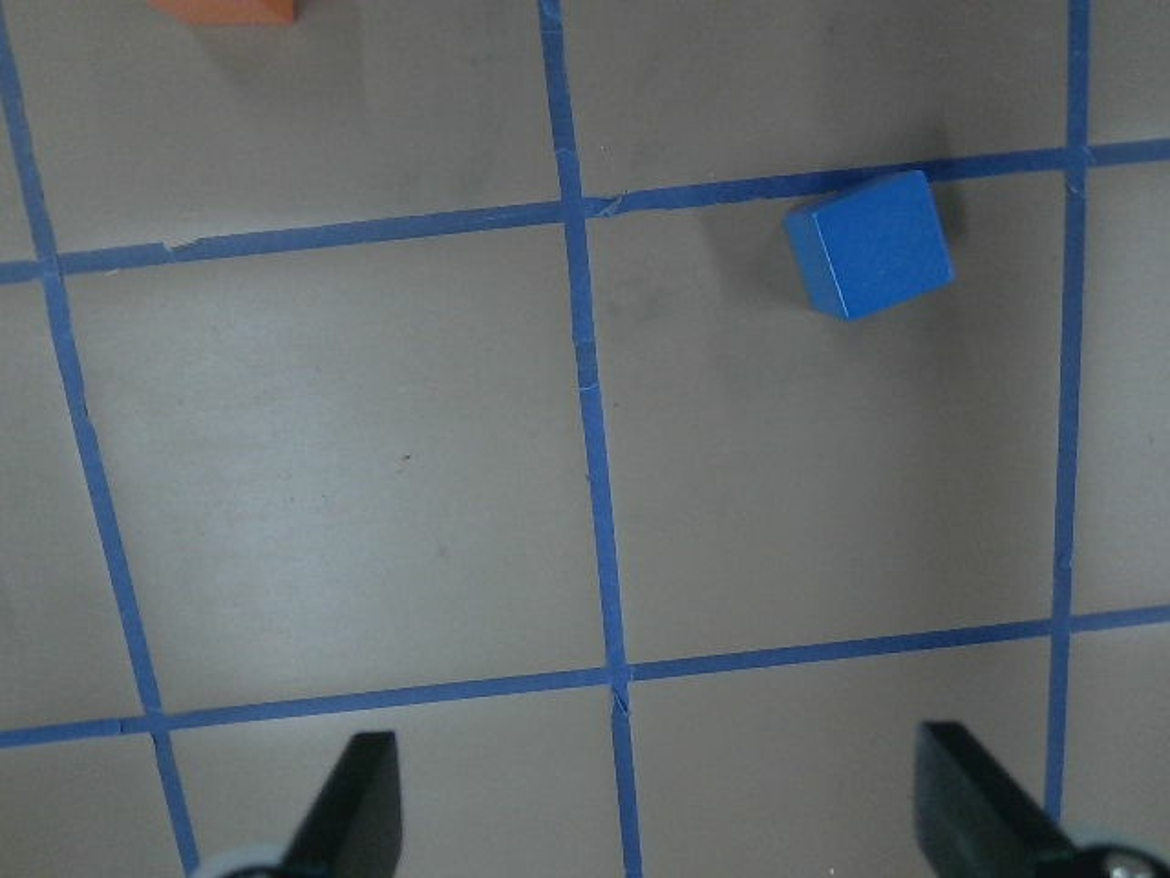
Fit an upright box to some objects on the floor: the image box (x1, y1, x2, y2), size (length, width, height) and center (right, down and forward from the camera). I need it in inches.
1. blue cube: [784, 170, 954, 320]; [2.1, 2.0, 2.0]; [4.8, -3.4, 14.8] in

